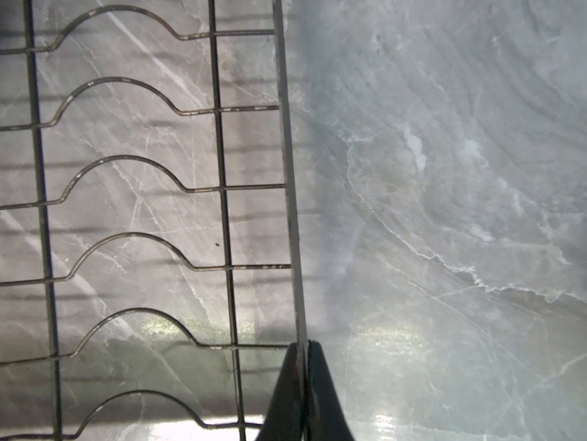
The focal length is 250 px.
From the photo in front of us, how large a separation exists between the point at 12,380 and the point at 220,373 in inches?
4.73

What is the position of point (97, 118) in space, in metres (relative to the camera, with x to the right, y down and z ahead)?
(-0.111, -0.054, 0.144)

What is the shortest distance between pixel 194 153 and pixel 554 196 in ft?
0.674

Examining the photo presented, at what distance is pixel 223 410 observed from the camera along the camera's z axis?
146 millimetres

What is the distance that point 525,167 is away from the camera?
0.133 metres

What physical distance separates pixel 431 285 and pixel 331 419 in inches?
4.08

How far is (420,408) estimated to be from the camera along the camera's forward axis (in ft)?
0.457

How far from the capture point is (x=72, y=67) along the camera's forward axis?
14.4 cm

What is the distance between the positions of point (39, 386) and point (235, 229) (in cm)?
14.1

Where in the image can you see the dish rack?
(291, 214)

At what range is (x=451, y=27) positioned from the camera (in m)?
0.134

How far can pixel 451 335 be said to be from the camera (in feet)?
0.450

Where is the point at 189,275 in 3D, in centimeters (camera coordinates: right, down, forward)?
(-5.9, 2.9, 14.5)

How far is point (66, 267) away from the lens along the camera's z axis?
0.485 feet

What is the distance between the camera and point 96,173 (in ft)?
0.476
